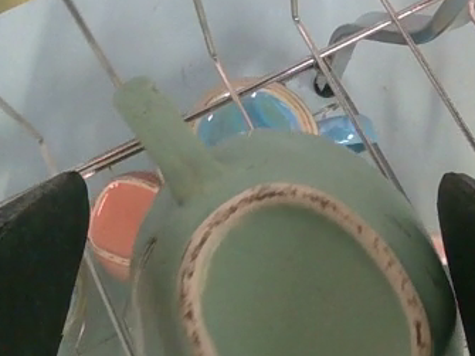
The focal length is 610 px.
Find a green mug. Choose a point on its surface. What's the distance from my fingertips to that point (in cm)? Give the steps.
Where the fingertips would meet: at (260, 187), depth ≈ 14.9 cm
Green mug: at (295, 328), depth ≈ 11.2 cm
Forward = object depth - fingertip depth = 11.2 - 14.9 = -3.7 cm
Right of the fingertips ≈ 0.7 cm
Down from the fingertips ≈ 2.2 cm
Total distance = √(forward² + right² + down²) = √((-3.7)² + 0.7² + 2.2²) = 4.4 cm
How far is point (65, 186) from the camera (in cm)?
13.5
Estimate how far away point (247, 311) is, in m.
0.112
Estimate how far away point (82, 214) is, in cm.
14.7
